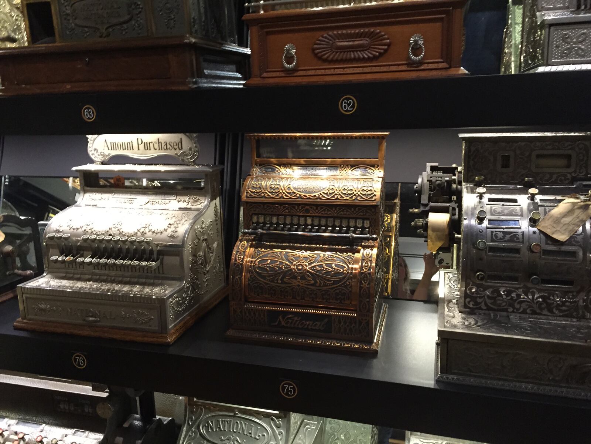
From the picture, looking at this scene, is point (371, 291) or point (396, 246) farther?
point (396, 246)

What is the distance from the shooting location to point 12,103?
150 centimetres

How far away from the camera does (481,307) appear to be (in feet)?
4.61

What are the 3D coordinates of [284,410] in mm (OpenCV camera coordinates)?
(-34, 600, 1462)

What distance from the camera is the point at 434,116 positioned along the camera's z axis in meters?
1.20

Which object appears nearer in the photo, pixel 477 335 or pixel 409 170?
pixel 477 335

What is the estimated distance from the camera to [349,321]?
154cm

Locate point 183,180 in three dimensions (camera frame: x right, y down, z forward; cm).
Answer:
(-50, -19, 205)

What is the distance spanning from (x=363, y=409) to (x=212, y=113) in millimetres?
998

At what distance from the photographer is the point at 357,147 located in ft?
6.25

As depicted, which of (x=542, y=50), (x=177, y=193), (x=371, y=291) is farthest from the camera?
(x=177, y=193)

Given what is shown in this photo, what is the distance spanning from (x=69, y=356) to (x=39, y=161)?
1.31 meters

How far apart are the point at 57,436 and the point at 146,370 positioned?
815 millimetres

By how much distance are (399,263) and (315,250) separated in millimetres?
508

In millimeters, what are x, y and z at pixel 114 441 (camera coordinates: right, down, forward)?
(-753, 911, 1910)

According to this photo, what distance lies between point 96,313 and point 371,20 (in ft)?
4.39

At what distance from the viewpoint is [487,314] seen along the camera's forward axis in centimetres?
139

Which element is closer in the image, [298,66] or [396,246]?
[298,66]

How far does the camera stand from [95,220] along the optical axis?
1.78 metres

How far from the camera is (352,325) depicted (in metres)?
1.54

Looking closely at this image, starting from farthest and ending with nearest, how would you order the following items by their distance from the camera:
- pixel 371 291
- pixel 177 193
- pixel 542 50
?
pixel 177 193
pixel 371 291
pixel 542 50

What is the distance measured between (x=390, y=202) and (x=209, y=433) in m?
1.19

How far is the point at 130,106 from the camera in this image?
1.42 meters
